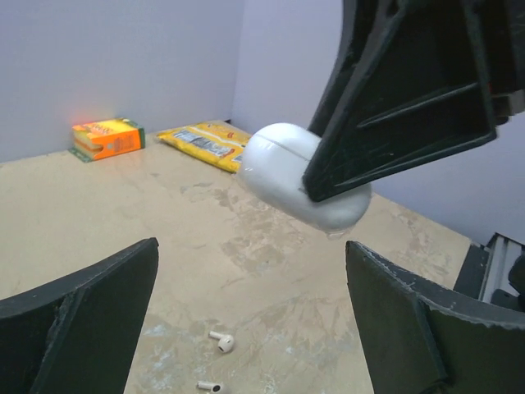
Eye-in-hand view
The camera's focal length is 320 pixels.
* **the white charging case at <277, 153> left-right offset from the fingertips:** right 0.013 m
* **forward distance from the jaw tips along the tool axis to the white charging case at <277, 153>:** 0.030 m
